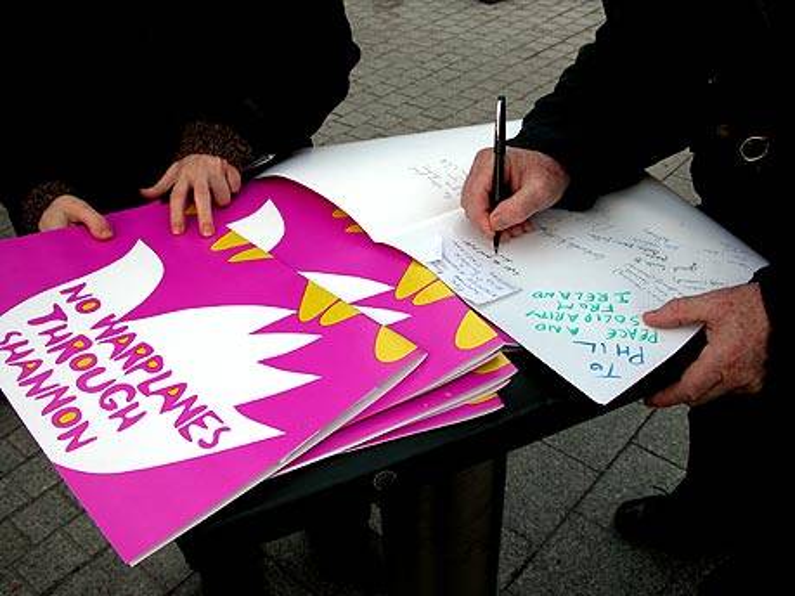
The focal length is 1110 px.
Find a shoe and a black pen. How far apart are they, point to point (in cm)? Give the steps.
Shoe: pixel (672, 525), depth ≈ 155.2 cm
Black pen: pixel (499, 161), depth ≈ 101.0 cm
Gap across the image ≈ 53.2 cm
Depth gap = 155.2 − 101.0 = 54.2 cm
Total distance = √(gap across the image² + depth gap²) = √(53.2² + 54.2²) = 75.9 cm
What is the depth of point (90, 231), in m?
1.038
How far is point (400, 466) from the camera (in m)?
0.836
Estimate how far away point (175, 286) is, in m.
0.958
